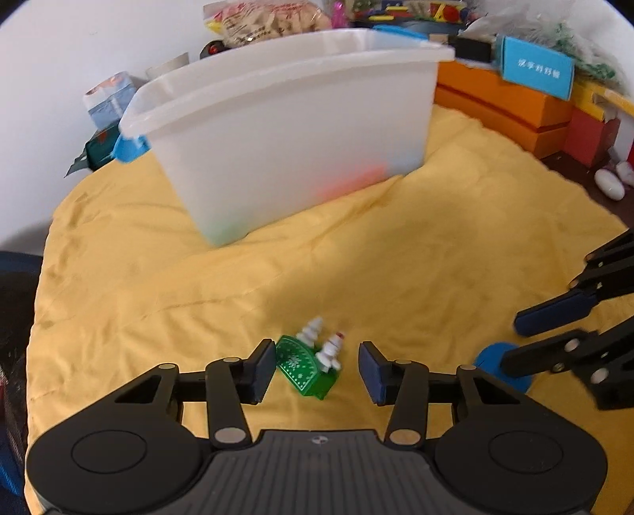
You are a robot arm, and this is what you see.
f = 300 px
the blue disc seen at (488, 352) depth from viewpoint = 5.9 inches
estimated depth of the small green toy seen at (307, 367) = 6.1 inches
the translucent white bin seen at (277, 67) to the small green toy seen at (307, 367) straight line = 7.1 inches
nearer item, the spot at (419, 182) vs the translucent white bin seen at (277, 67) = the translucent white bin seen at (277, 67)
camera range to the yellow cloth seen at (396, 245) = 8.6 inches
straight-line distance the blue disc seen at (488, 352) to the yellow cloth seen at (396, 245) = 4.1 inches
